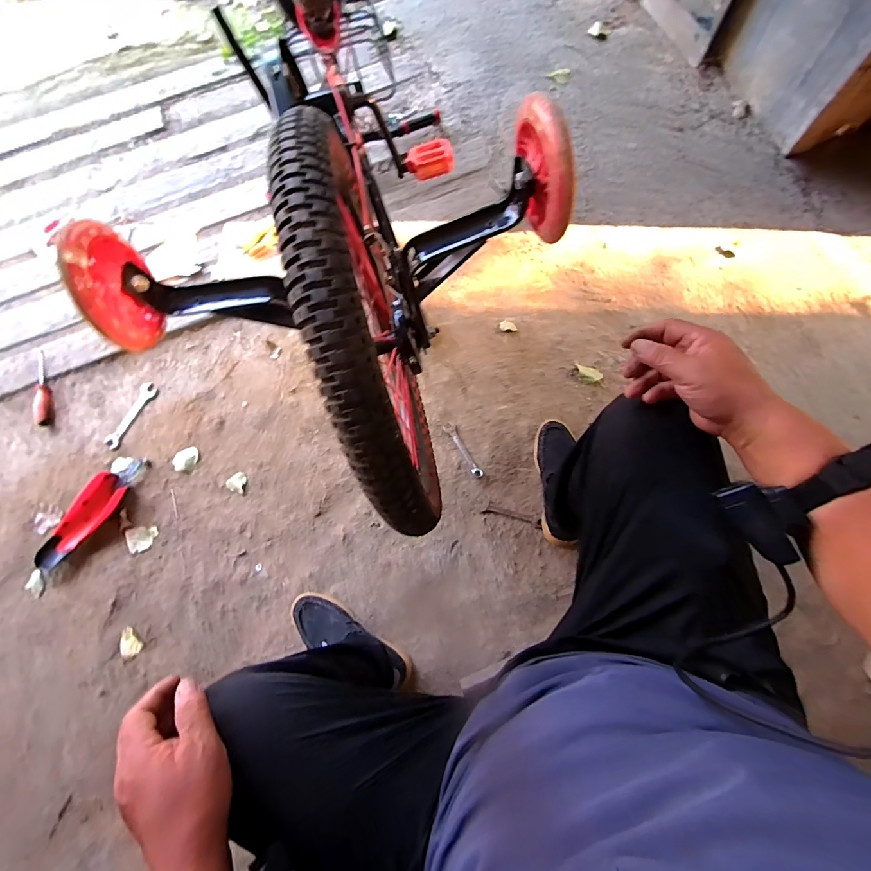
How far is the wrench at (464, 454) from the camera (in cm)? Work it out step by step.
Edges: (447, 424), (482, 478)
Actual size across the line of sight ≈ 14.8 cm
Size in pixels = √((482 − 447)² + (478 − 424)²) = 64 px
Focal length ≈ 400 px
Depth = focal length × actual size / size in pixels = 400 × 14.8 / 64 = 92.5 cm
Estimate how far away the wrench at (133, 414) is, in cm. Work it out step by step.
Edges: (154, 384), (107, 448)
Actual size across the line of sight ≈ 19.9 cm
Size in pixels = √((154 − 107)² + (448 − 384)²) = 79 px
Depth = focal length × actual size / size in pixels = 400 × 19.9 / 79 = 100.8 cm
